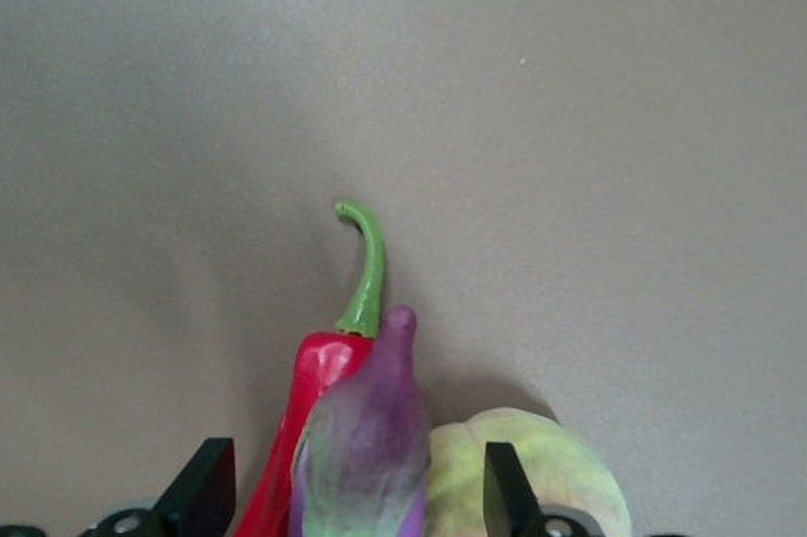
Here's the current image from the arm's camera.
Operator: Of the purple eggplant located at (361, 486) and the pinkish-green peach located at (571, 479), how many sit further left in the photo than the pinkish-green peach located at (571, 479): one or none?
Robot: One.
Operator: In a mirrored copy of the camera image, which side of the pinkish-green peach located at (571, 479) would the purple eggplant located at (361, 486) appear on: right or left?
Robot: Right.
